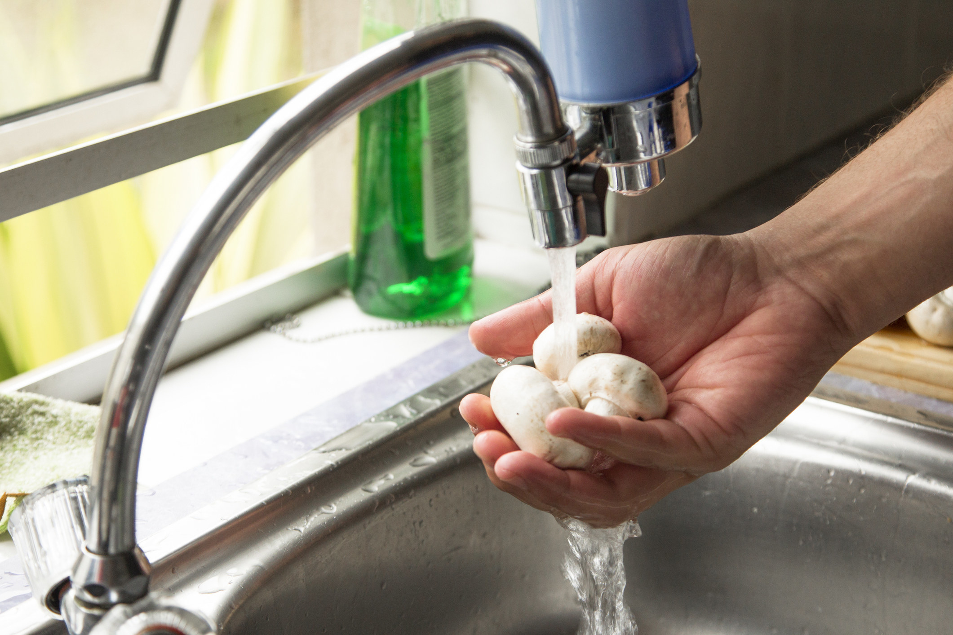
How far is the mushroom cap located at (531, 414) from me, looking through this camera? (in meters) Approximately 0.574 meters
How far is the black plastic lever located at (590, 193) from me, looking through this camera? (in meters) Approximately 0.482 meters
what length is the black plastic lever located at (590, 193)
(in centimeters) Approximately 2.6 centimeters
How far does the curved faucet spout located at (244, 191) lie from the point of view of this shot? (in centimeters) Approximately 42.5 centimeters
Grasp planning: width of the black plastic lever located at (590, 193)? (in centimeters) Approximately 1.3 centimeters
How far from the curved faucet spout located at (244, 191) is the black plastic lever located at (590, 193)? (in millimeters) Approximately 125 millimeters
